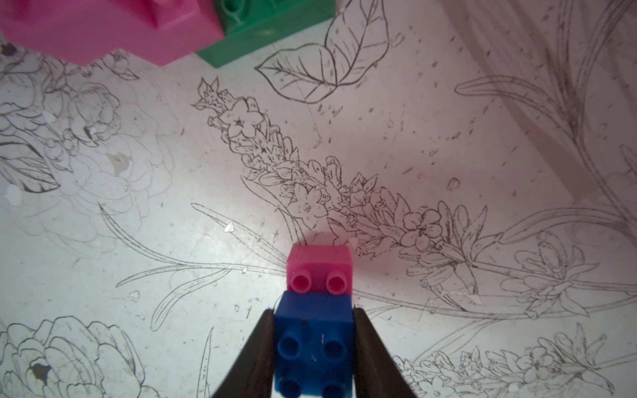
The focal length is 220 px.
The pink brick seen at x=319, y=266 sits 4.1 in from the camera.
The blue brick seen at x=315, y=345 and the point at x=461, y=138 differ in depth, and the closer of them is the blue brick seen at x=315, y=345.
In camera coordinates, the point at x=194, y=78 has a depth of 4.5 in.
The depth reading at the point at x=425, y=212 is 4.6 in.
